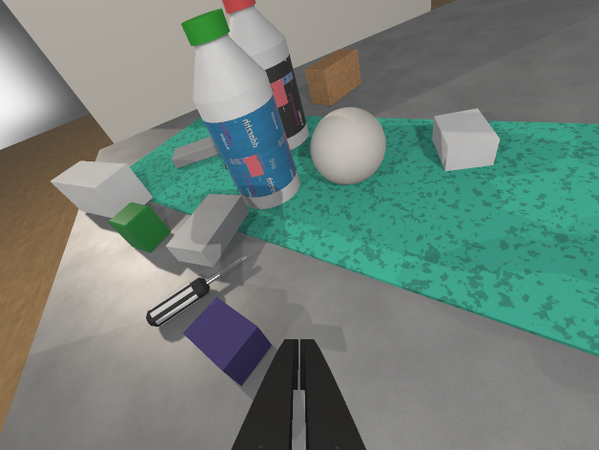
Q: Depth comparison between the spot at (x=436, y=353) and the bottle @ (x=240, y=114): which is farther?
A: the bottle @ (x=240, y=114)
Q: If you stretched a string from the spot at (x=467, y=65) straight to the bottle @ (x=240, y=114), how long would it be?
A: roughly 35.4 centimeters
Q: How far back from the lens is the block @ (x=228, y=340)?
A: roughly 15.9 centimeters
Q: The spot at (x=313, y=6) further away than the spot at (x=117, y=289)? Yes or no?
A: yes
